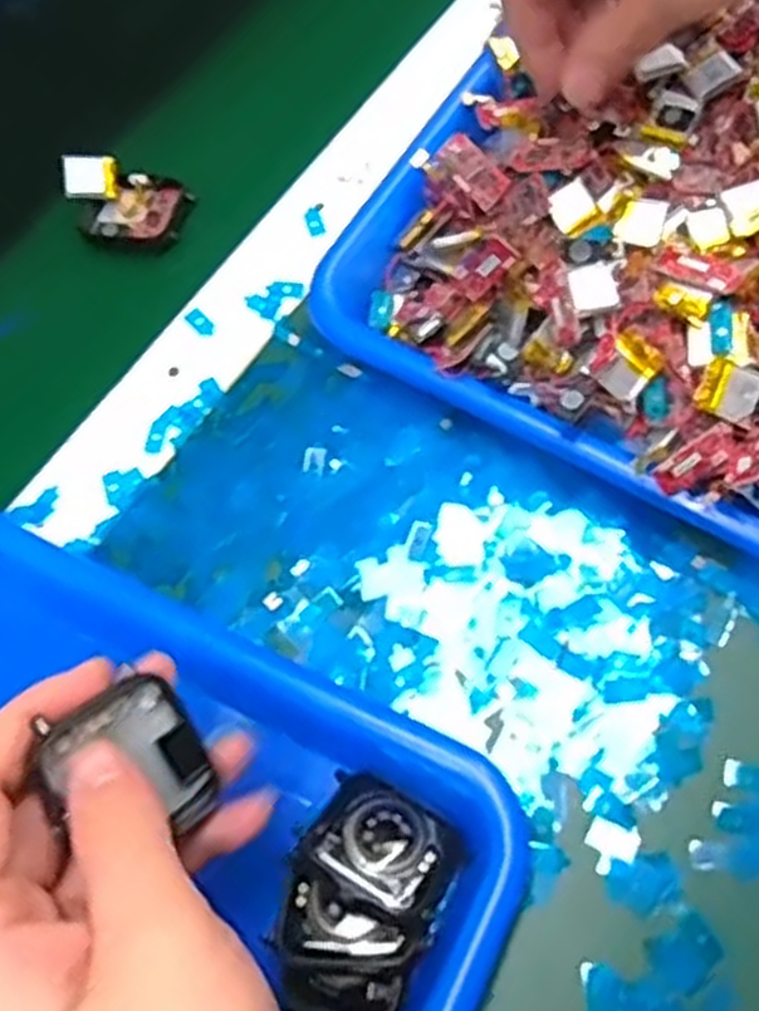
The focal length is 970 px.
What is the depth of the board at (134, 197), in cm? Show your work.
Endpoints: (60, 162), (191, 210)
Real span ≈ 6.2 cm
Apparent span = √((191 − 60)² + (210 − 162)²) = 140 px
Distance = focal length × real span ÷ apparent span = 970 × 6.2 ÷ 140 = 43.0 cm
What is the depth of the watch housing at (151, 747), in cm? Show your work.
Endpoints: (28, 774), (219, 774)
Real span ≈ 4.9 cm
Apparent span = 219 − 28 = 191 px
Distance = focal length × real span ÷ apparent span = 970 × 4.9 ÷ 191 = 24.9 cm
